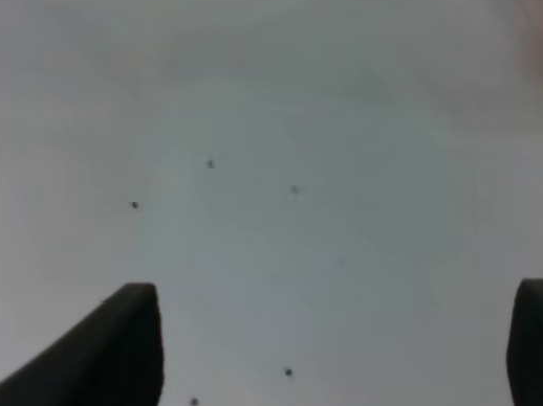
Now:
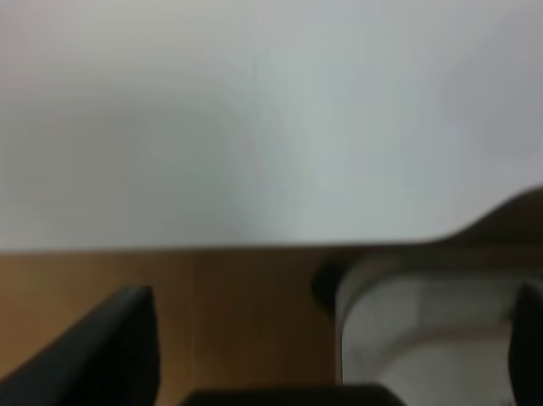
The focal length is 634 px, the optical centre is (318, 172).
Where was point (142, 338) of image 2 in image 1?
on the gripper
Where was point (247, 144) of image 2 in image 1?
out of view
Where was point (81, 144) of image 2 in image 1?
out of view
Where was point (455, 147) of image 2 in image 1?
out of view
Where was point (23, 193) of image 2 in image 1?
out of view
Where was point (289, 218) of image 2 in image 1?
out of view
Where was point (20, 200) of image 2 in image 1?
out of view
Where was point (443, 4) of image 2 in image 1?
out of view
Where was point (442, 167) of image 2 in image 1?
out of view
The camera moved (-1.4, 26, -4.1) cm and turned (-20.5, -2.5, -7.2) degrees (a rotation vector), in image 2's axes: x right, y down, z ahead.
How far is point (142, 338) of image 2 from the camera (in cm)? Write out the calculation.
Same point in image 1: it moves with the camera, so can't triangulate
Depth ≈ 11.4 cm
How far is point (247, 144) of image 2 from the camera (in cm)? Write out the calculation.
Same point in image 1: out of view, so can't triangulate
Depth ≈ 26.7 cm
